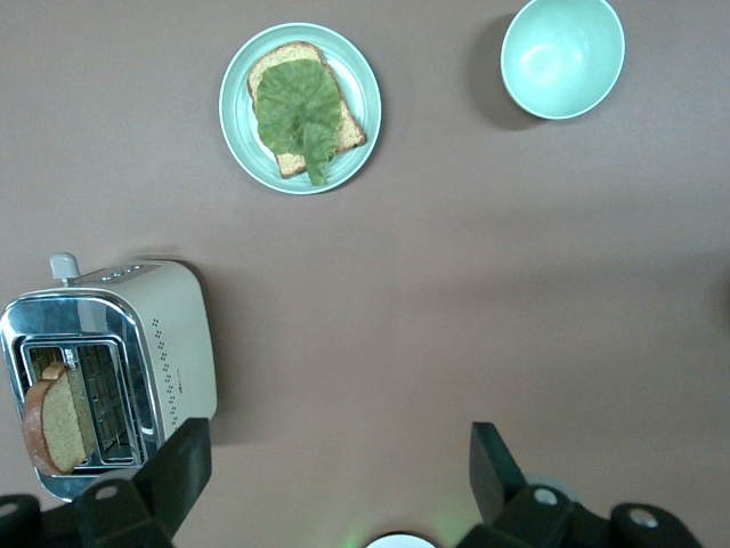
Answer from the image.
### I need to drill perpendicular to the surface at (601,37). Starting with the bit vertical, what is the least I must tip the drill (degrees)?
57

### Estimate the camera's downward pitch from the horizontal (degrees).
77

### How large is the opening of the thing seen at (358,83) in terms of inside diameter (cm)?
18.9

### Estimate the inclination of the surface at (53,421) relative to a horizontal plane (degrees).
89

